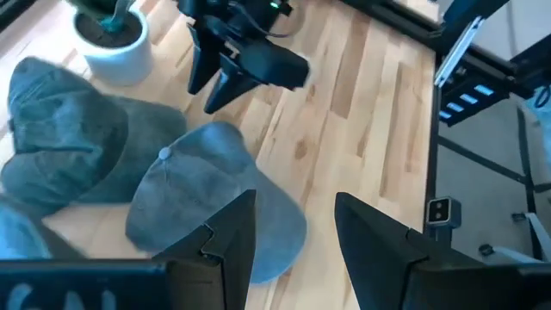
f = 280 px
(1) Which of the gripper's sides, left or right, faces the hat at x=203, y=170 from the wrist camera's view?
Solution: Left
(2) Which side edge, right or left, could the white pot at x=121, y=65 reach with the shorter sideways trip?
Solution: Left
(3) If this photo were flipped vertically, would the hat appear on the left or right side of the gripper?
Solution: Left
